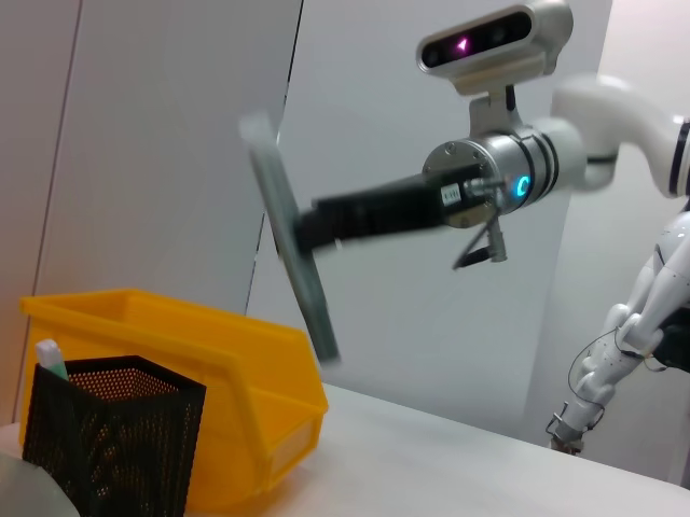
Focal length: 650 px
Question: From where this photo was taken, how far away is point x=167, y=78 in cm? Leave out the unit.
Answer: 67.4

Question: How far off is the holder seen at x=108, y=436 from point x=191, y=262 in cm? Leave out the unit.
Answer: 44.5

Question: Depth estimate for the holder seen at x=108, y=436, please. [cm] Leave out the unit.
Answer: 35.4

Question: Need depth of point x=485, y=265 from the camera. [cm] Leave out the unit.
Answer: 86.6

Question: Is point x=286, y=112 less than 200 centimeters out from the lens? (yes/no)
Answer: Yes.

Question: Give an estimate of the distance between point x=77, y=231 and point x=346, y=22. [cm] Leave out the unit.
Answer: 50.0

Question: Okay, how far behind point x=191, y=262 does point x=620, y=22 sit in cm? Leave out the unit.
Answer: 169.3

